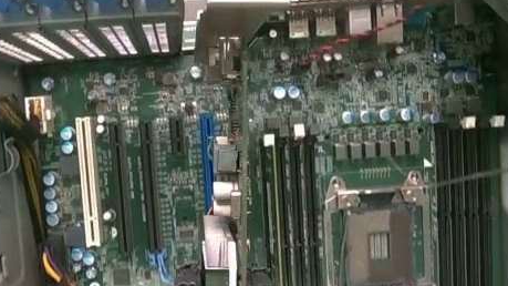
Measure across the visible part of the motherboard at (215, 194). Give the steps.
Actual size ≈ 31.5 cm
Edges: (45, 203), (496, 181)
Apparent size = √((496 − 45)² + (203 − 181)²) = 452 px
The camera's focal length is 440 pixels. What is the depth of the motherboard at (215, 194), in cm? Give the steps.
Distance = focal length × actual size / apparent size = 440 × 31.5 / 452 = 30.7 cm
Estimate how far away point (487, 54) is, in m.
0.303
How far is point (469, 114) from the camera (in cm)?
30.1
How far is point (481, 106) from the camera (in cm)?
30.4
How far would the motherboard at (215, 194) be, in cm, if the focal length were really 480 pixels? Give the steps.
Distance = focal length × actual size / apparent size = 480 × 31.5 / 452 = 33.5 cm
